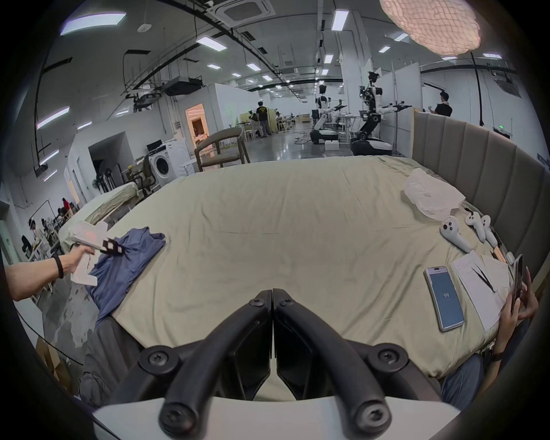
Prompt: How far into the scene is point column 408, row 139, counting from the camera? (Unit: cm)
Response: Depth: 207.2 cm.

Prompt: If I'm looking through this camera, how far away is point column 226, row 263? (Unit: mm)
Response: It's roughly 378 mm from the lens.

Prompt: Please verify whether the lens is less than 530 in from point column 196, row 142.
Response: Yes

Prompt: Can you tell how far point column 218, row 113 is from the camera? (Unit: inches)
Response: Roughly 228.0 in.

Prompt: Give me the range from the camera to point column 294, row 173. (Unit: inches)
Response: Its depth is about 32.2 in.

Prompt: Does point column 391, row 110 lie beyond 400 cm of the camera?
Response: No

